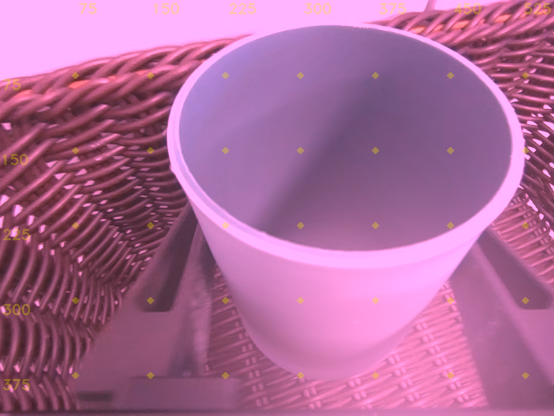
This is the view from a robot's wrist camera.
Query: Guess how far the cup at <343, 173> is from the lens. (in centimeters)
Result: 13.7 centimetres
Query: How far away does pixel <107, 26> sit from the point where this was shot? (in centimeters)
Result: 12.4 centimetres
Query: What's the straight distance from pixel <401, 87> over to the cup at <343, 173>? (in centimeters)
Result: 4.1 centimetres
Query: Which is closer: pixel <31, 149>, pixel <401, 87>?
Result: pixel <401, 87>
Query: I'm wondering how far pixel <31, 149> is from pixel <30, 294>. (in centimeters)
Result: 5.0 centimetres
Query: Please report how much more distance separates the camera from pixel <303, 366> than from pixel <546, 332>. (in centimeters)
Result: 3.8 centimetres
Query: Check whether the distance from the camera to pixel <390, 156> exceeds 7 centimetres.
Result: yes
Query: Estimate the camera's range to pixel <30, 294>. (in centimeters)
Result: 13.3 centimetres
